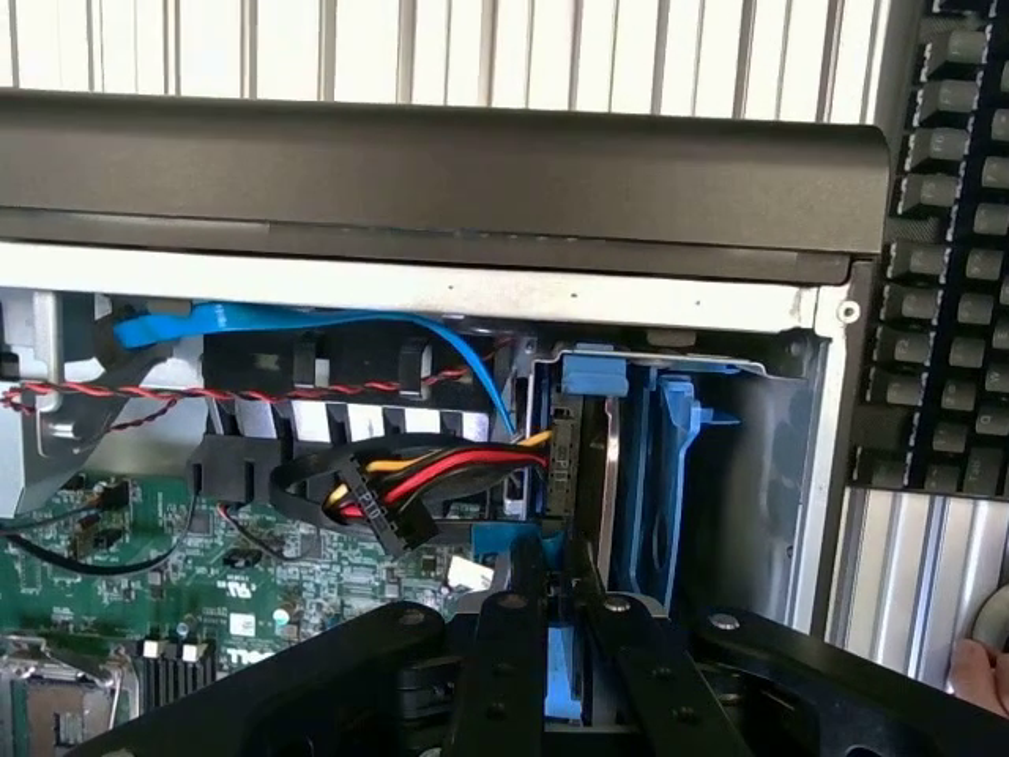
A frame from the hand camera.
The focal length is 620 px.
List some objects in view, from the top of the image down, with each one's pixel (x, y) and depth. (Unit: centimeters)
1. black keyboard: [932, 415], 27.8 cm
2. green circuit board: [251, 614], 32.5 cm

